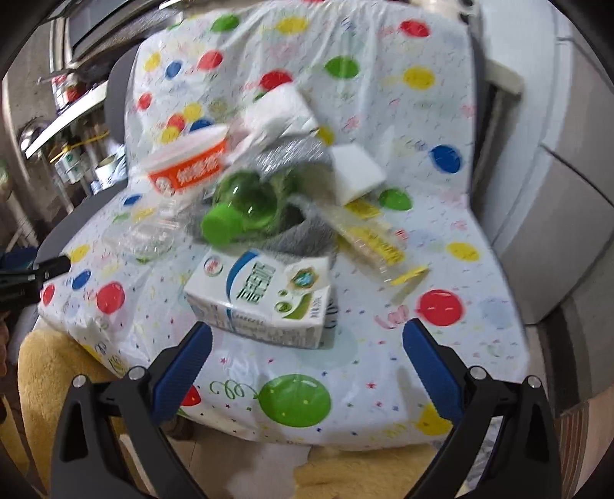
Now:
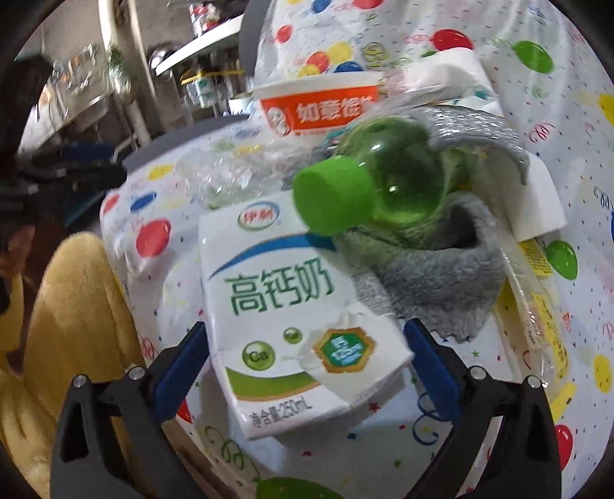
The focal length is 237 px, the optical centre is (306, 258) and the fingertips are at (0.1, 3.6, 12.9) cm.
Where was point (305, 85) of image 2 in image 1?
[180, 157]
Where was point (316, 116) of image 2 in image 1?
[190, 175]
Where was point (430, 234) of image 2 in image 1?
[279, 224]
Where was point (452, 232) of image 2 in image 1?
[292, 218]
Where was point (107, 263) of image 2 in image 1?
[70, 341]
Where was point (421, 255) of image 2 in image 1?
[277, 237]
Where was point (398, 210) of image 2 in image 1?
[257, 220]
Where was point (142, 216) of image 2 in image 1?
[89, 288]
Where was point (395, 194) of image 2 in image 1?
[252, 212]
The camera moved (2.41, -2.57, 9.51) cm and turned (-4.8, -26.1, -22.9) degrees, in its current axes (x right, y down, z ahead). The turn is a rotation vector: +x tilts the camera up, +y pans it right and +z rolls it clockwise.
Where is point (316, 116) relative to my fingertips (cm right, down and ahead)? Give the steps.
Same point in image 1: (190, 175)
Lens distortion: too large to triangulate
Estimated depth ≈ 17.9 cm
Right of the camera ≈ 0.8 cm
Down from the camera ≈ -12.4 cm
From the fingertips = (right, down, depth) - fingertips = (0.8, -12.4, 17.9) - (0.1, 3.6, 12.9) = (0.7, -16.0, 5.0) cm
Would closing now pinch that exact spot? no
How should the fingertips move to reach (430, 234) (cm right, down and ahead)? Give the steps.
Same point in image 1: (279, 224)
Lens distortion: too large to triangulate
Estimated depth ≈ 12.0 cm
Right of the camera ≈ 6.9 cm
Down from the camera ≈ -1.4 cm
From the fingertips = (right, down, depth) - fingertips = (6.9, -1.4, 12.0) - (0.1, 3.6, 12.9) = (6.8, -5.0, -0.9) cm
Would closing now pinch that exact spot? no
